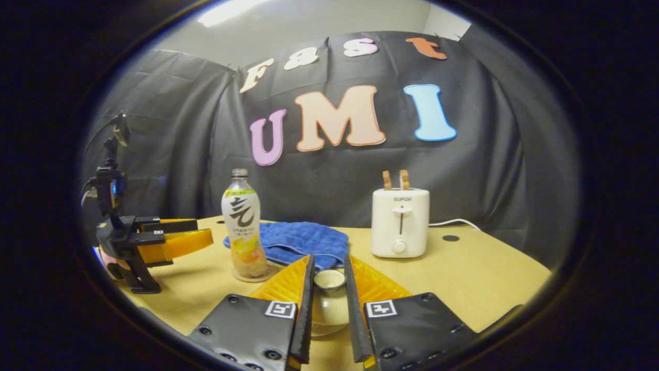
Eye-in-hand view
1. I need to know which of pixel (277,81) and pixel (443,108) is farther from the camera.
pixel (277,81)
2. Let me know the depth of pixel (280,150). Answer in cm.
84.7 centimetres
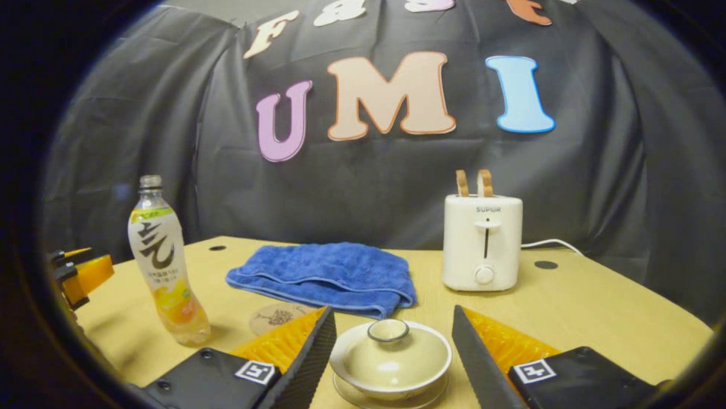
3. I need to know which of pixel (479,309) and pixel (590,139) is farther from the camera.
pixel (590,139)
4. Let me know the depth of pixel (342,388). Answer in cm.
14.1 centimetres
